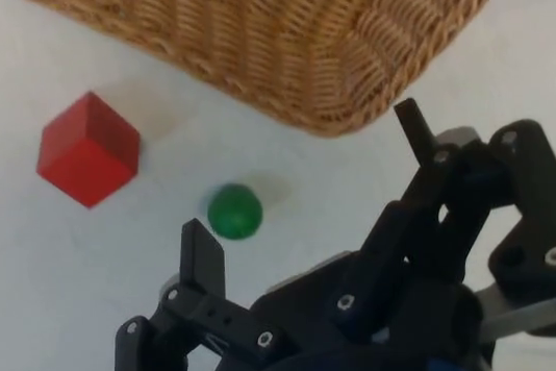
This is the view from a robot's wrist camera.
Q1. If you average the pixel positions of the green ball and the red cube at (x=90, y=148), is the result to the left or right of the green ball?
A1. left

Q2. Would pulling the green ball toward the red cube at (x=90, y=148) mean dragging it to the left in the image?
A2. yes

